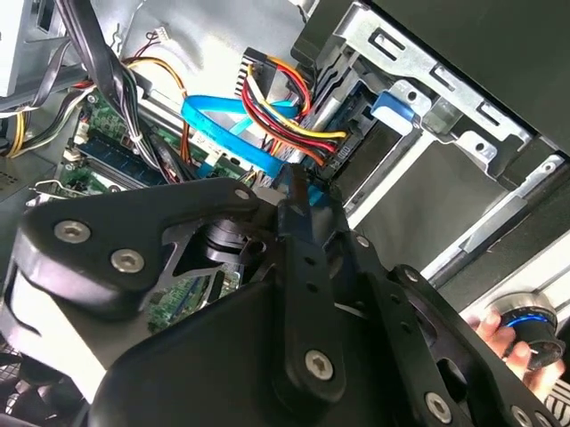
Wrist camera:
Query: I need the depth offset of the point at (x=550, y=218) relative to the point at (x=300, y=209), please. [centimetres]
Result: Approximately 2 cm.
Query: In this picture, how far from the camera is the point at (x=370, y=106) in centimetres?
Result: Approximately 14 cm.
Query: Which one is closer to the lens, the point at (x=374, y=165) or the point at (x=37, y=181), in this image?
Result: The point at (x=374, y=165).
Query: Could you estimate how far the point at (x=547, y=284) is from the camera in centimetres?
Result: Approximately 37 cm.
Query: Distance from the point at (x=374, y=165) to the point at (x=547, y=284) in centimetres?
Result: Approximately 34 cm.
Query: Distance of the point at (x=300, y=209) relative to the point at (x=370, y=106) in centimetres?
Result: Approximately 6 cm.
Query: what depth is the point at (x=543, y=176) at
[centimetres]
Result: Approximately 14 cm.
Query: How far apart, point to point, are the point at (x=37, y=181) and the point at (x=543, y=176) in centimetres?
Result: Approximately 36 cm.
